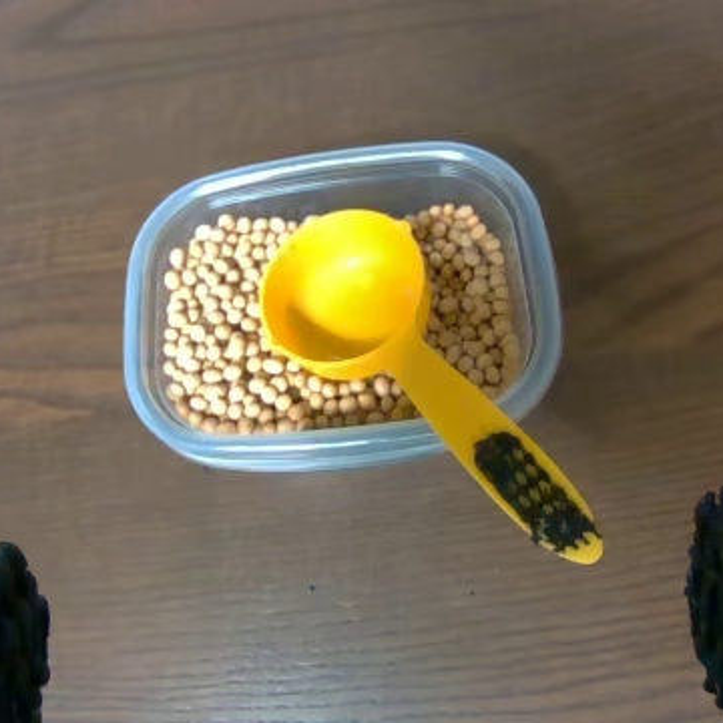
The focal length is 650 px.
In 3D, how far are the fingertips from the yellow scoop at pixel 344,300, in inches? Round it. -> 7
